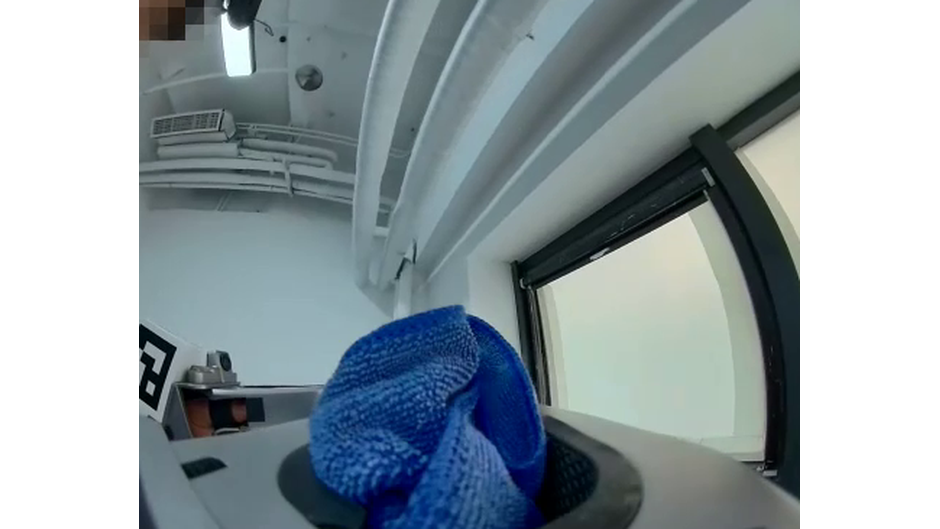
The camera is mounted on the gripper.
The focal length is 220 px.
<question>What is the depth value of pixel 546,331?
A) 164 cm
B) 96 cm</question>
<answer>B</answer>
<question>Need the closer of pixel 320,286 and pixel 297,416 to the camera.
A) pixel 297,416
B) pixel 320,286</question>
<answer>A</answer>
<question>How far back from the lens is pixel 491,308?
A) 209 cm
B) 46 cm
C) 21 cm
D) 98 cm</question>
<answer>D</answer>
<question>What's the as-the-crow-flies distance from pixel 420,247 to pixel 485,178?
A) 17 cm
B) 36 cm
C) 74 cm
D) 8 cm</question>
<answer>C</answer>
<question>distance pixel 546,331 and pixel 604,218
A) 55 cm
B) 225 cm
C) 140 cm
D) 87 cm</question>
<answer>A</answer>
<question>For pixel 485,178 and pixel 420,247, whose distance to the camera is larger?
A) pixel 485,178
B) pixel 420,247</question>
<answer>B</answer>
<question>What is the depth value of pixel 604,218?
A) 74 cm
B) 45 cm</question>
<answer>A</answer>
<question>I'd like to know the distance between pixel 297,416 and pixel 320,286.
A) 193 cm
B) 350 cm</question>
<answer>A</answer>
